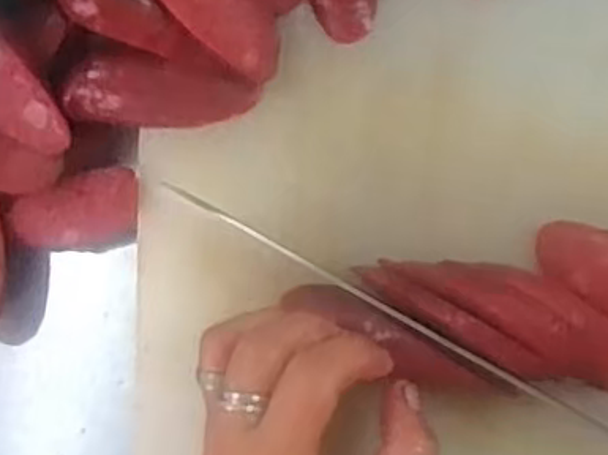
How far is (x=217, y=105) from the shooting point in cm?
39.9

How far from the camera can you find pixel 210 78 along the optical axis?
39.7 cm

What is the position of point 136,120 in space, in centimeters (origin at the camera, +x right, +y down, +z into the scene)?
(-6.8, -4.3, 40.4)

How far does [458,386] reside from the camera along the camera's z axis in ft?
1.18

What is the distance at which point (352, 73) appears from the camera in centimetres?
39.2

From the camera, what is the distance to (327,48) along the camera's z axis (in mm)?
394

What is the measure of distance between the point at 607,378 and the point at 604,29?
14.1cm

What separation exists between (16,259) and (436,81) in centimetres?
20.4

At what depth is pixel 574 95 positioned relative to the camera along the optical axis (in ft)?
1.22

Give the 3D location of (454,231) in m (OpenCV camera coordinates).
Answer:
(0.061, 0.002, 0.372)

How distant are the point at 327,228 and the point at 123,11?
11.6cm

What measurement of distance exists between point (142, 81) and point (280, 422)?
0.16m

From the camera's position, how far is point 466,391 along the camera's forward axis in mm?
360

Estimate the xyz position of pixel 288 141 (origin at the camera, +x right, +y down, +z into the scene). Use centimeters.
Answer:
(-0.5, -3.5, 39.1)

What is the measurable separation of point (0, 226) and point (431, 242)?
19.4 cm

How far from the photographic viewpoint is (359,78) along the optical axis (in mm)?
391

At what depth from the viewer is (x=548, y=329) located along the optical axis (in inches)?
13.00
